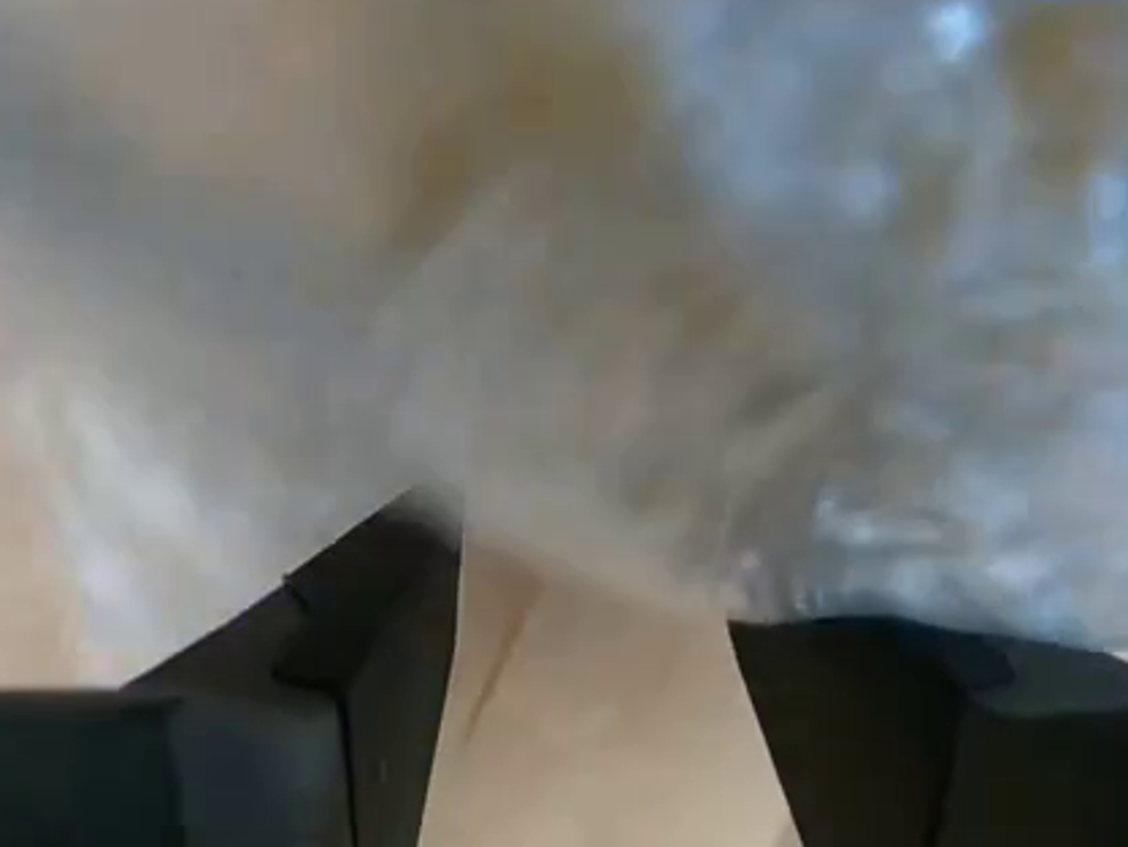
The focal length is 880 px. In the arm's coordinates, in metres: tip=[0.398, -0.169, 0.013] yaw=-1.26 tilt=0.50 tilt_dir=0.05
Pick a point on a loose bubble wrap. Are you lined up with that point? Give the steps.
Loose bubble wrap: pixel (536, 388)
Where the gripper would land: (583, 518)
Offset right in the image ~ -0.006 m
Offset up in the image ~ 0.018 m
Image right, in the arm's axes = (cos(yaw), sin(yaw)) = (cos(-1.26), sin(-1.26)) = (0.306, -0.952)
Image up, in the arm's axes = (-sin(yaw), cos(yaw)) = (0.952, 0.306)
Move = offset right * image right + offset up * image up = -0.006 * (0.306, -0.952) + 0.018 * (0.952, 0.306) = (0.015, 0.011) m
Goal = tip + move = (0.398, -0.169) + (0.015, 0.011) = (0.413, -0.158) m
Length of the move = sqrt(0.015**2 + 0.011**2) = 0.019 m
Lined up (within 0.02 m)? 0.019 < 0.02, so yes
